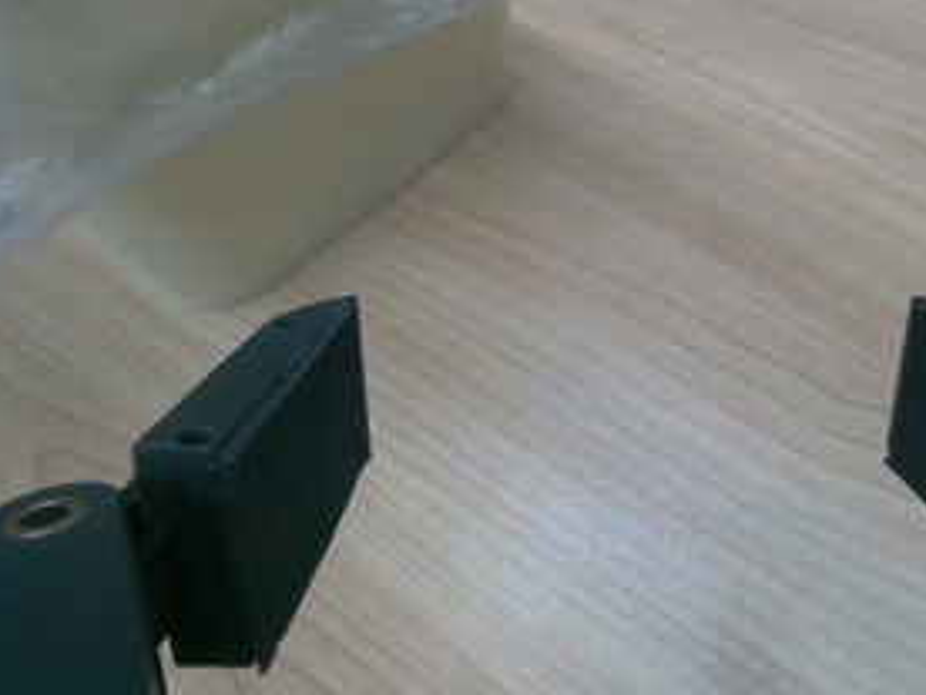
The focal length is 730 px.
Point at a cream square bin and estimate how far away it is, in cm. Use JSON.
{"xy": [246, 199], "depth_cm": 18.5}
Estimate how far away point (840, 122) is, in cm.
23.8
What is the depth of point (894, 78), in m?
0.250
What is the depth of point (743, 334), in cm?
19.4
